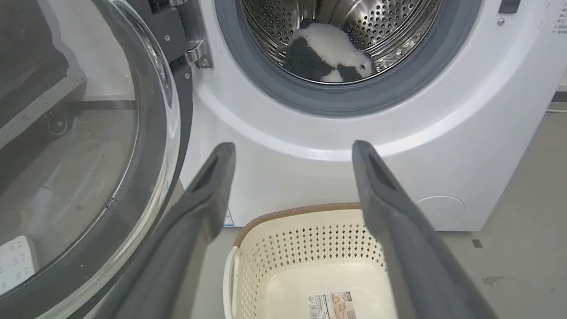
How far away does the empty cream basket at pixel x=300, y=235 sit from the point where this was shot?
0.578 metres

Going by depth from the camera, is point x=176, y=29 the nearer one relative to point x=457, y=185? Answer yes or no.
yes

What's the distance to point x=336, y=129 from the camera position?
0.490 metres

From the viewpoint of this shot, is point x=316, y=155 under 0.7 metres away? Answer yes or no.
yes

Using depth, how far is the empty cream basket at pixel x=300, y=235 from point x=316, y=155?
0.165 metres

Give me the depth of point x=311, y=121.
0.487 metres

Find the depth of point x=201, y=92.
0.459 metres

What is the true 3D distance from point x=201, y=92 to point x=176, y=29?
0.118 metres

